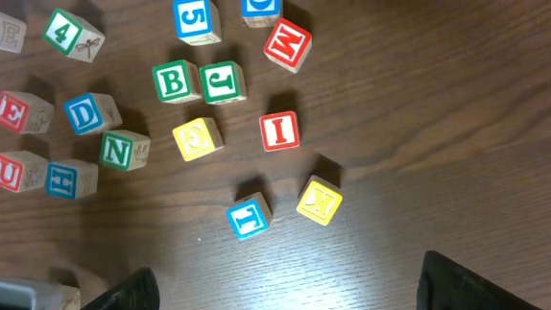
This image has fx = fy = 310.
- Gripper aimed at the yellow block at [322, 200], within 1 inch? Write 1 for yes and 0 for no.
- 0
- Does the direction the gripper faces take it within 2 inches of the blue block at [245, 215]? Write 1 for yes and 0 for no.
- 0
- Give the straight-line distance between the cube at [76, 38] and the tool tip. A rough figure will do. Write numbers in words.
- eleven inches
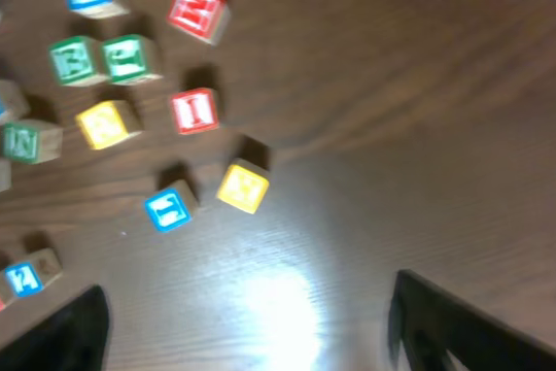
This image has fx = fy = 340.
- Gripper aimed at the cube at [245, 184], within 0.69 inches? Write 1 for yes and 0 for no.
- 0
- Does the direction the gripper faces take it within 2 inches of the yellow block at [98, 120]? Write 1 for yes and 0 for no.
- 0
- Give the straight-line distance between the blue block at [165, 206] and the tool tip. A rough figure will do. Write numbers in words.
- seven inches
